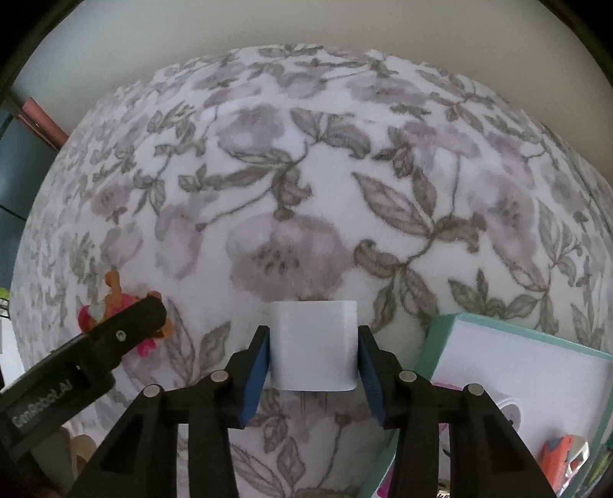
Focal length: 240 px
Prompt: Pixel [300, 224] is how far from the camera? No need to be exact. Use a full sentence.
Response: Looking through the camera, pixel [300, 224] is about 144 millimeters away.

Prompt: Estimate depth: pixel [479, 312]. No need to be exact. Use a full sentence.
Response: Pixel [479, 312] appears at a camera distance of 119 millimeters.

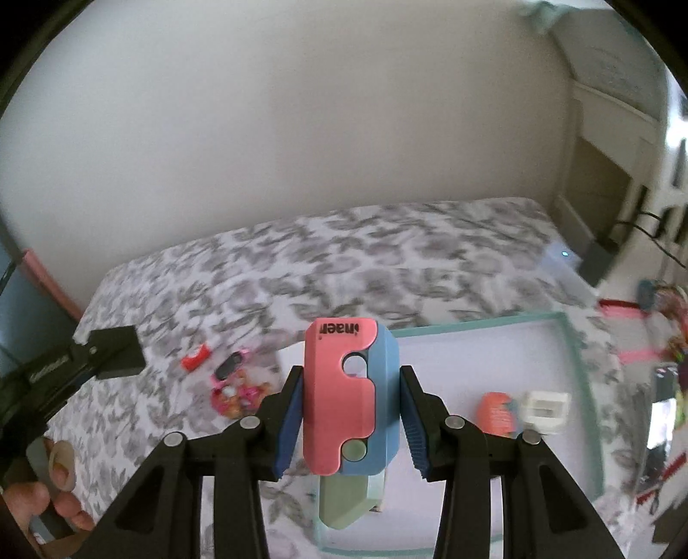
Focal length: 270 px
Prompt: Pixel [233, 180] is how far from the camera? No need to be exact. Use a full sentence.
Response: Looking through the camera, pixel [233, 180] is about 486 millimeters away.

Prompt: Estimate depth: pixel [401, 459]. No need to be exact. Use a full sentence.
Response: Pixel [401, 459] appears at a camera distance of 229 millimeters.

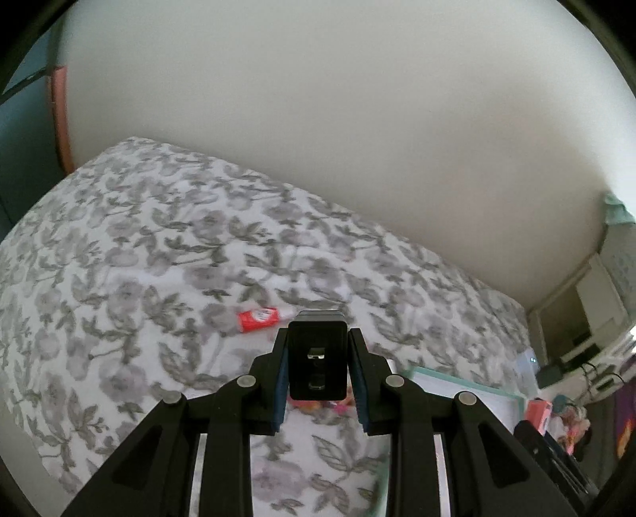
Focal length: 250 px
Prompt: Pixel [317, 356] is how far from the camera? No need to be exact. Use a full sentence.
Response: Looking through the camera, pixel [317, 356] is about 99 millimeters away.

Prompt: Estimate depth: pixel [317, 471]. No need to be exact. Use a full sentence.
Response: Pixel [317, 471] appears at a camera distance of 213 millimeters.

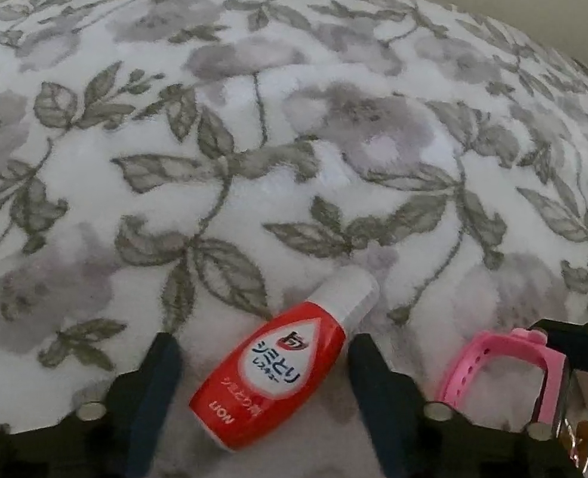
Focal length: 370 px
Prompt: Pixel [434, 288] is how far from the camera? No need to be exact. Use a full sentence.
Response: Looking through the camera, pixel [434, 288] is about 147 millimeters away.

Prompt: Estimate depth: pixel [10, 136]. No need to be exact. Use a full sentence.
Response: Pixel [10, 136] appears at a camera distance of 151 millimeters.

